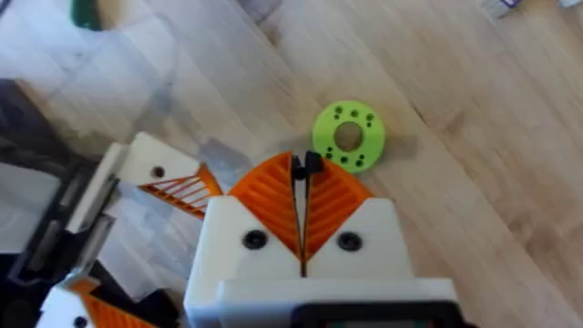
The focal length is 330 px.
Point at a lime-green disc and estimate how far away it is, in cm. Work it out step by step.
Position in the image: (347, 137)
Opposite edges: (318, 115), (381, 152)
Size in pixels = √((381 − 318)² + (152 − 115)²) = 73 px
Physical size ≈ 8.7 cm
Depth = focal length × physical size ÷ size in pixels = 330 × 8.7 ÷ 73 = 39.3 cm
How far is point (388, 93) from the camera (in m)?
0.42
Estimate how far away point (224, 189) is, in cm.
42.1
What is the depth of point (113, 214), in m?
0.42
